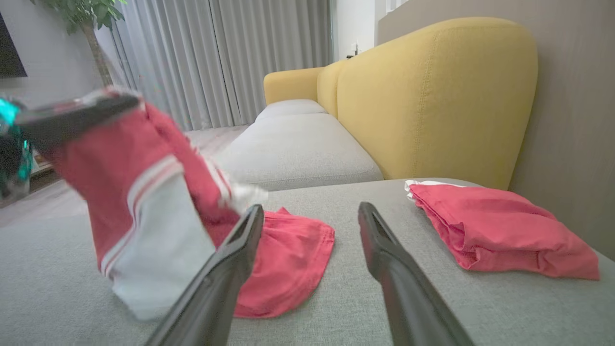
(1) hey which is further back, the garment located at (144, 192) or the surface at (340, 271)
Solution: surface at (340, 271)
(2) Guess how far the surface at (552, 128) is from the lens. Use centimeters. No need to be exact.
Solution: 52
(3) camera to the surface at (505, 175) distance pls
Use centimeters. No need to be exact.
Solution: 62
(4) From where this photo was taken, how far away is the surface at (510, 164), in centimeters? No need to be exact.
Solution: 61
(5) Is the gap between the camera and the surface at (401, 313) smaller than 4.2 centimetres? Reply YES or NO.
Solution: NO.
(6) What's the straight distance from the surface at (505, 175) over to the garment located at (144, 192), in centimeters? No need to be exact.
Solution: 79
